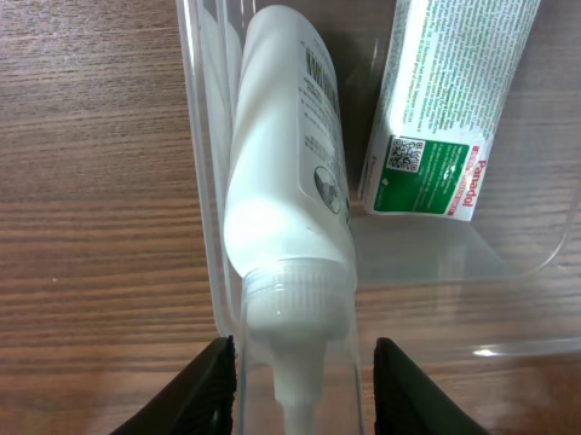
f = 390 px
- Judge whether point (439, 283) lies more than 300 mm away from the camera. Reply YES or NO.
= NO
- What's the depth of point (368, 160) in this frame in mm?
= 169
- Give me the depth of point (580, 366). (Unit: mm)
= 257
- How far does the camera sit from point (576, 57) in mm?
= 177
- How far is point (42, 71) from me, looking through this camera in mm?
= 179
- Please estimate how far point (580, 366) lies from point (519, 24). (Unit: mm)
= 238
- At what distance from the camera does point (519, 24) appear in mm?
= 140
